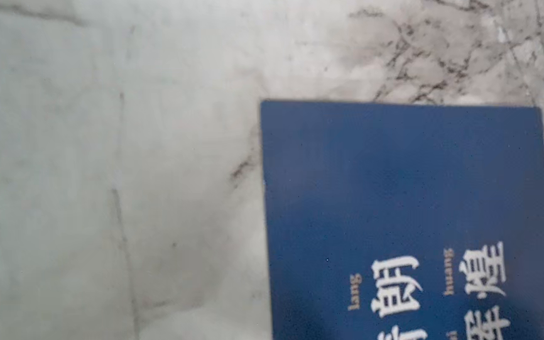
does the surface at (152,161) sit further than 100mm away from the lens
No
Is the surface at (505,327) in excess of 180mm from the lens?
No
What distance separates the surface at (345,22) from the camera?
It's 102mm away.
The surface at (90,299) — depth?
Around 81mm.
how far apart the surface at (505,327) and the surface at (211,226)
Estimated: 83mm.
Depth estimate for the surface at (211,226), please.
Depth: 89mm.
